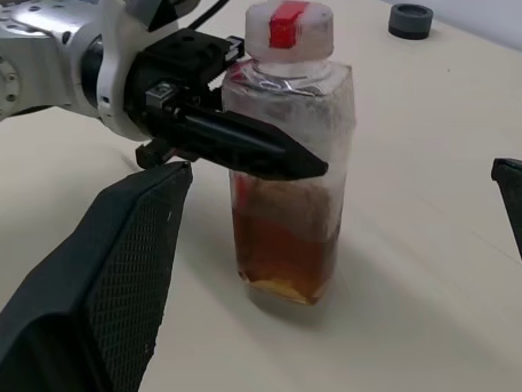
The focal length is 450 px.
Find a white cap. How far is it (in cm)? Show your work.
Pixel: (284, 30)
Endpoints: (246, 31), (332, 31)
Size in the image = 332 - 246 = 86 px
Actual size ≈ 3.9 cm
Depth = focal length * actual size / size in the image = 450 * 3.9 / 86 = 20.4 cm
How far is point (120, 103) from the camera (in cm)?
23.8
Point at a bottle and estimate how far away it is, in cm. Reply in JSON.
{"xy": [289, 87], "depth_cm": 20.3}
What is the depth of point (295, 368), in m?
0.258
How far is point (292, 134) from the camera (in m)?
0.210
